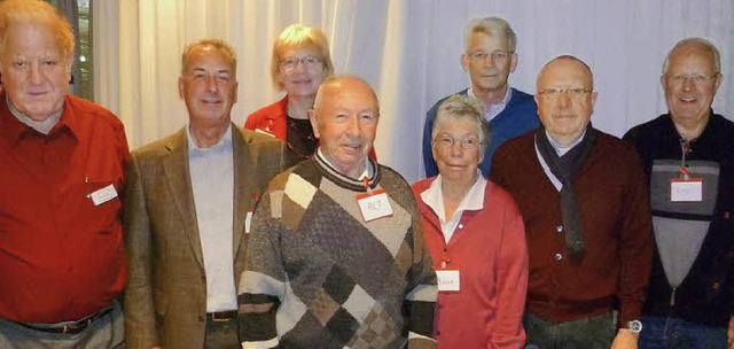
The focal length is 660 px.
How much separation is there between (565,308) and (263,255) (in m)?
1.13

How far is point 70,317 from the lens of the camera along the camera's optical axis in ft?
7.36

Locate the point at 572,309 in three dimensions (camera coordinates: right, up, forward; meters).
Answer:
(0.74, -0.48, 2.36)

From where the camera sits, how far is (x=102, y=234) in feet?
7.47

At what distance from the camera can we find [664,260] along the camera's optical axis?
102 inches

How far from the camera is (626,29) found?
3627mm

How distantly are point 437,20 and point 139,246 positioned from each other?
2.22 metres

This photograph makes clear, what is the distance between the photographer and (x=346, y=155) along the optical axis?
202cm

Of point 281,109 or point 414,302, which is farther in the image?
point 281,109

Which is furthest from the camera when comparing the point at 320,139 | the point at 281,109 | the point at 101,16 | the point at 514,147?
the point at 101,16

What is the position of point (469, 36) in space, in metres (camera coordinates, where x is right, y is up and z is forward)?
(0.49, 0.66, 3.13)

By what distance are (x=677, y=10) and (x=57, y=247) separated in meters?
3.25

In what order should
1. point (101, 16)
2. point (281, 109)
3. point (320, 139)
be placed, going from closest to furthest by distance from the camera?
1. point (320, 139)
2. point (281, 109)
3. point (101, 16)

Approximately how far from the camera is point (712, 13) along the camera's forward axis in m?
3.52

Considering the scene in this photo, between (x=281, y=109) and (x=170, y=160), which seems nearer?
(x=170, y=160)

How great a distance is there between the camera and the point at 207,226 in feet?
7.80

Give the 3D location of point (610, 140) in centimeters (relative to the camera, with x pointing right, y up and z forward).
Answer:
(92, 13, 248)

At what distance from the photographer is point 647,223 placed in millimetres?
2412

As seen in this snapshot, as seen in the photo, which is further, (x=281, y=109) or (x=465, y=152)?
(x=281, y=109)

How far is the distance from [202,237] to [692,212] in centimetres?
187

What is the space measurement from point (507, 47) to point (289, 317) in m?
1.72

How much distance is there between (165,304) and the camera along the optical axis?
94.1 inches

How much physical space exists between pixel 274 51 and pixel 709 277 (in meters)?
2.07
